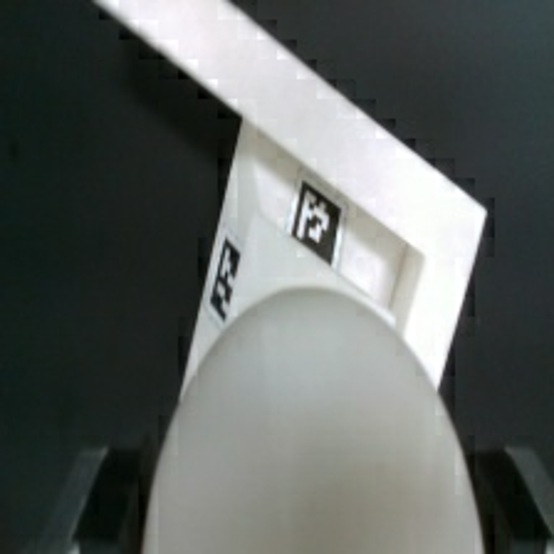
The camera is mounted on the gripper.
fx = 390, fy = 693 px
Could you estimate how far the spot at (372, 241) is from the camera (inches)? I'd say 7.2 in.
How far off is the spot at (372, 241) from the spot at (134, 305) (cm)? That's roughly 12.0 cm.
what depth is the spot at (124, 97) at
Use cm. Approximately 18.9 cm.
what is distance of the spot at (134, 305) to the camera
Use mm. That's 199 mm.
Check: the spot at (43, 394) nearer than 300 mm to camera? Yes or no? Yes.
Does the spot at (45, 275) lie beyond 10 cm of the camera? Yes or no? Yes.
